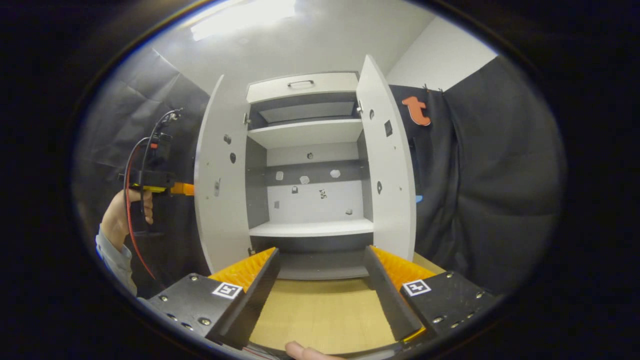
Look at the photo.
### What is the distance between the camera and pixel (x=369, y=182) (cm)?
66.8 centimetres.

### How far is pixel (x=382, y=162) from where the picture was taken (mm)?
425 millimetres.

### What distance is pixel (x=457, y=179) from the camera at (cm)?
81.0 centimetres.

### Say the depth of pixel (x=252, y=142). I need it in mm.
675 millimetres.

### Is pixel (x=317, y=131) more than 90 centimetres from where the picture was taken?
No.

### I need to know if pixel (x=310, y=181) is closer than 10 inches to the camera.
No.

